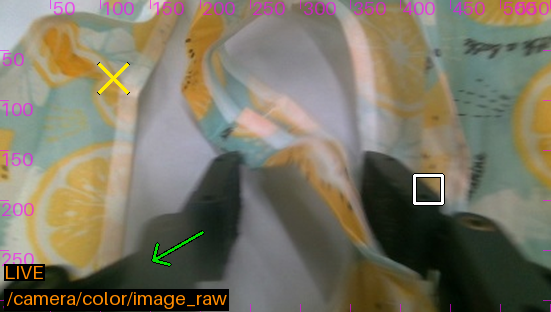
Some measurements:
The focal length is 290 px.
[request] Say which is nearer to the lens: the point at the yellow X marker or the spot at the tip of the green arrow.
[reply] The spot at the tip of the green arrow
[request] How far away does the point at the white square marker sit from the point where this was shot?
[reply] Roughly 7 cm
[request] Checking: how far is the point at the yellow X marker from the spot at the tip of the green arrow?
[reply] Roughly 10 cm
